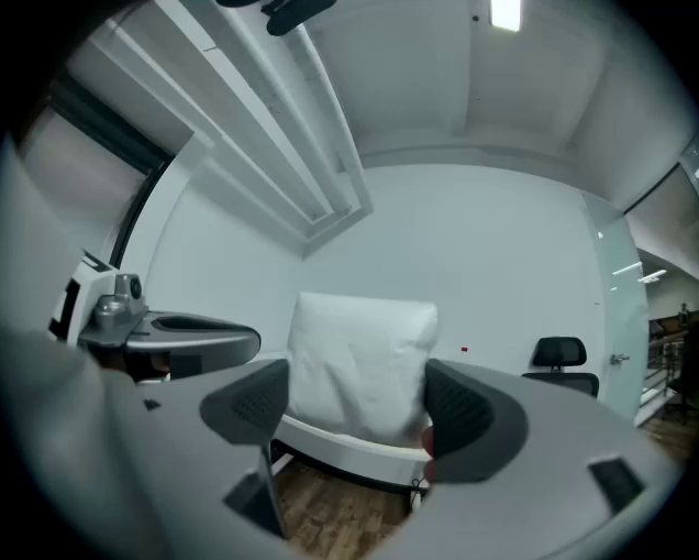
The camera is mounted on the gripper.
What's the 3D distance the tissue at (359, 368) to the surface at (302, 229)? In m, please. About 1.373 m, straight-line.
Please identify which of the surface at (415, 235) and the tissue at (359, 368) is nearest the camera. The tissue at (359, 368) is in front.
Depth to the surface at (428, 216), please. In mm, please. About 1060 mm.
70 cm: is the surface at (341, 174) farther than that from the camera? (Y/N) Y
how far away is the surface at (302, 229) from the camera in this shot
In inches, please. It's 51.5 in away.
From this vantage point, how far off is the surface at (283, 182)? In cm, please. Close to 104.4 cm.
